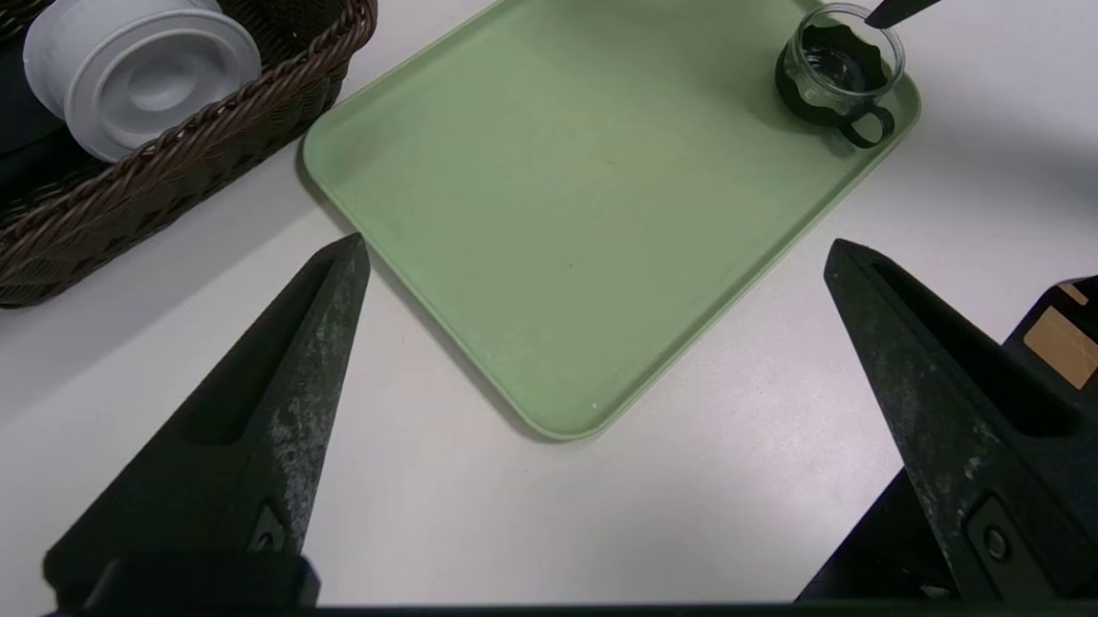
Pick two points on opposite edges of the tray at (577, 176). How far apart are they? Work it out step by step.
Real span ~ 27.0 cm
Edges: (489, 10), (749, 285)
Span in pixels = sqrt((749 - 489)**2 + (285 - 10)**2) = 378 px
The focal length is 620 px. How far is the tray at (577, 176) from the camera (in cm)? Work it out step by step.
Depth = focal length * real span / span in pixels = 620 * 27.0 / 378 = 44.3 cm
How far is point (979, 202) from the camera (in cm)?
43.7
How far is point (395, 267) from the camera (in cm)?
38.0
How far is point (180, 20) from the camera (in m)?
0.303
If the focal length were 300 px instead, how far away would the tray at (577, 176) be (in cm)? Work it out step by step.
Depth = focal length * real span / span in pixels = 300 * 27.0 / 378 = 21.4 cm
